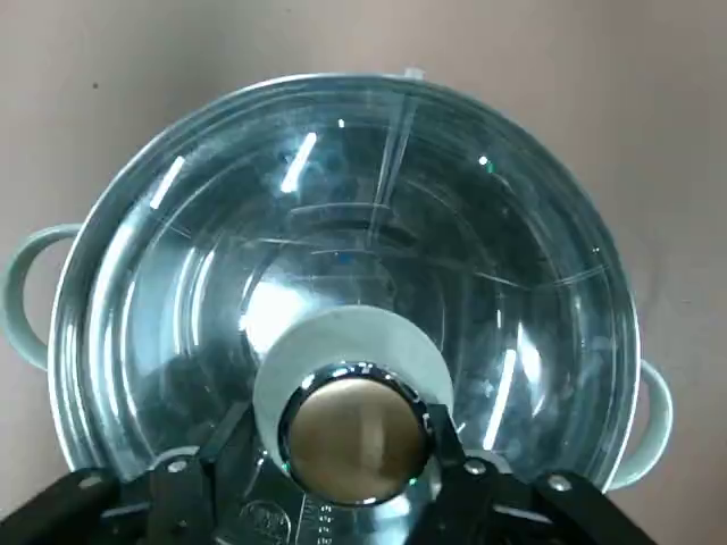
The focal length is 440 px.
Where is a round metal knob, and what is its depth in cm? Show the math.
Position in the image: (357, 445)
Opposite edges: (289, 441), (425, 441)
Apparent size = 425 - 289 = 136 px
True size ≈ 4.0 cm
Distance from the camera = focal length · true size / apparent size = 440 · 4.0 / 136 = 12.9 cm
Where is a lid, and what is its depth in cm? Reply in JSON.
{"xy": [307, 195], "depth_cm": 22.4}
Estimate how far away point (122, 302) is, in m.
0.191
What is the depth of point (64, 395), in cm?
17.9
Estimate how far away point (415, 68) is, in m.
0.306
